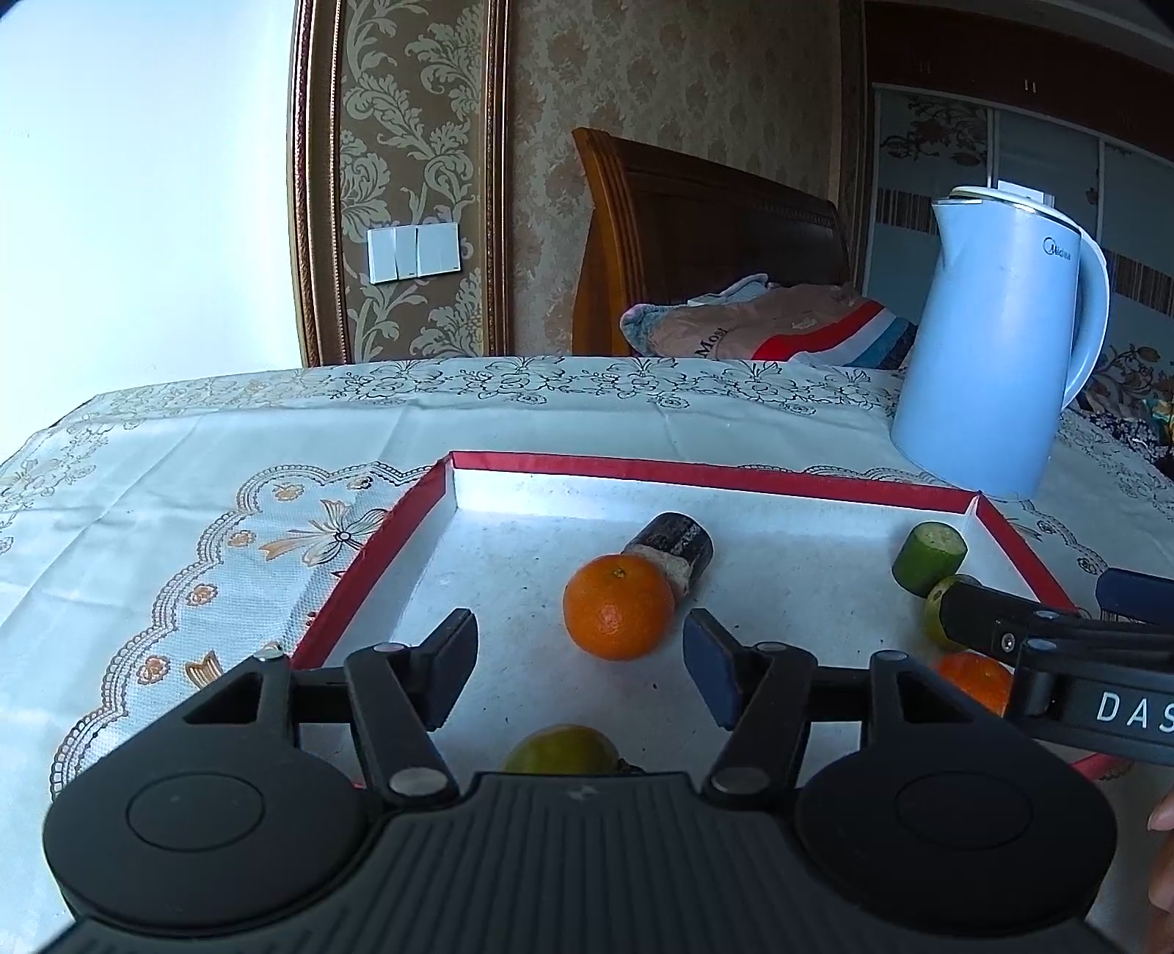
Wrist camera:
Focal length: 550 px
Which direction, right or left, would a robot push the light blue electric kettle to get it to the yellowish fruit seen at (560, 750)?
left
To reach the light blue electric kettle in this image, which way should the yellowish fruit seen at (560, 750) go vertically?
up
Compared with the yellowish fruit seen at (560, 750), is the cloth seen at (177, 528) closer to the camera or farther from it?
farther
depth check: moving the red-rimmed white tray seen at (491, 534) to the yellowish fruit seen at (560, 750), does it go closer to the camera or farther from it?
closer
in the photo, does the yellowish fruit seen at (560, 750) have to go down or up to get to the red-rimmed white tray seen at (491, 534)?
up
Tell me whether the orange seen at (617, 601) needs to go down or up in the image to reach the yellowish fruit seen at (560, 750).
down
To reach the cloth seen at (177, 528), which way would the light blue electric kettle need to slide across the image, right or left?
left
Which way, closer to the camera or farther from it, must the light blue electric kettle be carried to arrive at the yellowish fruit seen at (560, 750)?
closer
